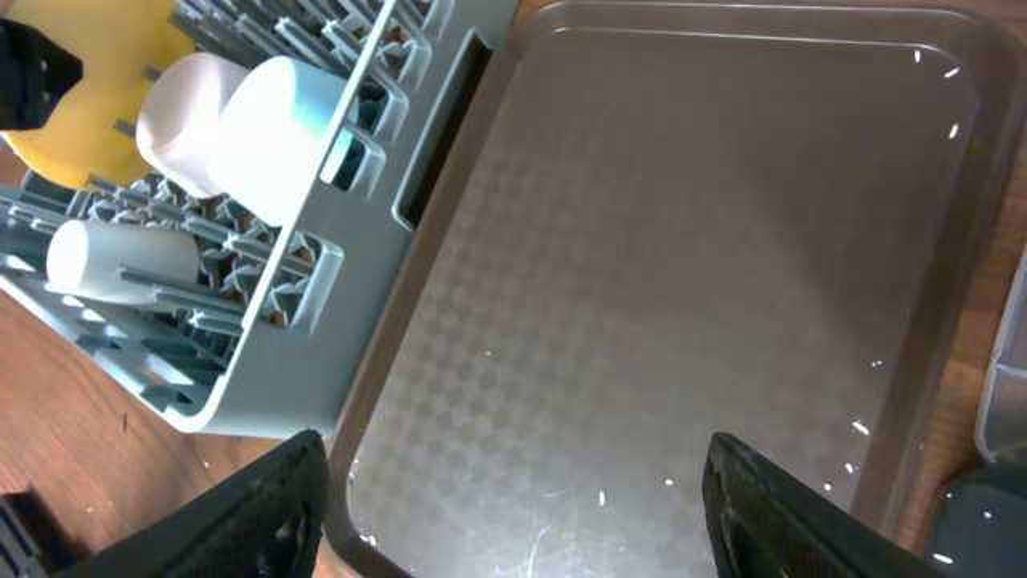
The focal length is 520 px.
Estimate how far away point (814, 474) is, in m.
0.244
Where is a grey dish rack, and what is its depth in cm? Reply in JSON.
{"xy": [236, 360], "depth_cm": 29.2}
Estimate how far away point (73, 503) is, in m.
0.484
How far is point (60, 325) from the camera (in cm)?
38.4
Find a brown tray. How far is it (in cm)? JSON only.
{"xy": [703, 232], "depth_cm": 29.5}
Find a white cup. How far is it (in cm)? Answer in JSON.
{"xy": [98, 248], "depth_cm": 39.2}
